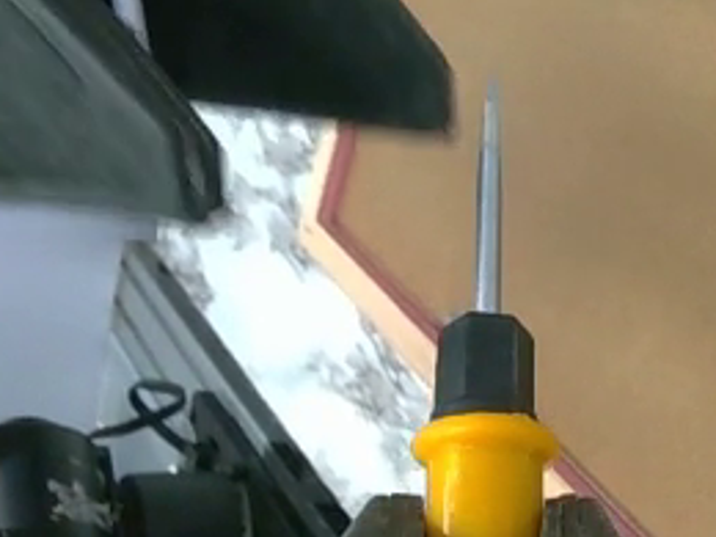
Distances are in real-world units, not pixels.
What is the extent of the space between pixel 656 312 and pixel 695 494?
52mm

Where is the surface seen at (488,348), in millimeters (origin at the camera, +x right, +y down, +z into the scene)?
(17, 11, 143)

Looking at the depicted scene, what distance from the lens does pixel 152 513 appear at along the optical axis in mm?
522

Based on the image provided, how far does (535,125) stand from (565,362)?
0.262 ft

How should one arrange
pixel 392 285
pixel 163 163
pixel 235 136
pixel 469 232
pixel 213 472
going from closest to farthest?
pixel 163 163 < pixel 469 232 < pixel 392 285 < pixel 213 472 < pixel 235 136

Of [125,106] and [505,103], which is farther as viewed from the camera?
[505,103]

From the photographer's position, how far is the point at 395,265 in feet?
1.421

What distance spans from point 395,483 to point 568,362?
13.6 cm

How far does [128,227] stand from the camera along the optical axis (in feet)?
2.614

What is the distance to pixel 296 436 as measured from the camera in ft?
1.741

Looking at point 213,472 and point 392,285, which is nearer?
point 392,285

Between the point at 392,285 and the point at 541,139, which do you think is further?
the point at 392,285

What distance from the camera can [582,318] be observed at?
32.6 centimetres

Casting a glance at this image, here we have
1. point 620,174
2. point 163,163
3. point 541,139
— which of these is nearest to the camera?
point 163,163

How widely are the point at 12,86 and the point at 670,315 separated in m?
0.192

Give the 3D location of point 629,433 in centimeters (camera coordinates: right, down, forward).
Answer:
(7.8, 4.7, 30.2)

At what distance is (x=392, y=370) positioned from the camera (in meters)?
0.451

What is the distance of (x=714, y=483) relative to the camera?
0.888 ft

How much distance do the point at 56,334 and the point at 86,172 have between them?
0.675 metres

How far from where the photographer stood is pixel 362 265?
44.7 centimetres

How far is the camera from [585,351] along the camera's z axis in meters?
0.324

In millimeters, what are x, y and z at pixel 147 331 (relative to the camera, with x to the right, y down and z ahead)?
(-136, 43, 743)

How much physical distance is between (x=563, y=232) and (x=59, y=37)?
216mm
